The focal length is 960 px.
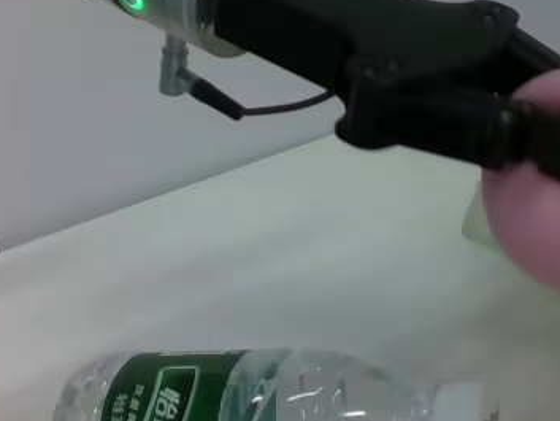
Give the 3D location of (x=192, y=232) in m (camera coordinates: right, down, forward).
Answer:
(-0.067, 0.017, 0.746)

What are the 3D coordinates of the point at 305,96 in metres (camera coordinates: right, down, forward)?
(0.024, -0.109, 0.911)

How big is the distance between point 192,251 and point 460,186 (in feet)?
0.66

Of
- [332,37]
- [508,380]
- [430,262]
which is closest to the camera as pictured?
[332,37]

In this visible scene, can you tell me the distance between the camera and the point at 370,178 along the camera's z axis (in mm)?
762

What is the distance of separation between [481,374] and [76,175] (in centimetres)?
49.6

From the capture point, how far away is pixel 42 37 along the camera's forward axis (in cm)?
80.9

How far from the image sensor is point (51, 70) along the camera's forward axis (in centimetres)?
81.9

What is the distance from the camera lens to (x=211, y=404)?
367mm

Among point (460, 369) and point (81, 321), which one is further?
point (81, 321)

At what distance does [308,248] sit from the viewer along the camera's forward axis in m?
0.65

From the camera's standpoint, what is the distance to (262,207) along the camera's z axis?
0.76 metres

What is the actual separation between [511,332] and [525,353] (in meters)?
0.02

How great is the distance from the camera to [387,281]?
568 mm

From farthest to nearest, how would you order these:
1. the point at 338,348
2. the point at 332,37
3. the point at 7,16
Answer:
1. the point at 7,16
2. the point at 338,348
3. the point at 332,37

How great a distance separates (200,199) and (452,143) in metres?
0.53

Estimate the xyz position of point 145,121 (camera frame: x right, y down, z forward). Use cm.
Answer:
(-11.9, -7.9, 85.8)

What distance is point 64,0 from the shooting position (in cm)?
80.7

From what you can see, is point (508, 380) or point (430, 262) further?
point (430, 262)

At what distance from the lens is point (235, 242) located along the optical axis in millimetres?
698

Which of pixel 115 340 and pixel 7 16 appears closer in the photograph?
pixel 115 340

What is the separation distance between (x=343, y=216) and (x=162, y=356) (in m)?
0.31

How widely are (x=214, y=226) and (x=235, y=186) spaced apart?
9.6 cm
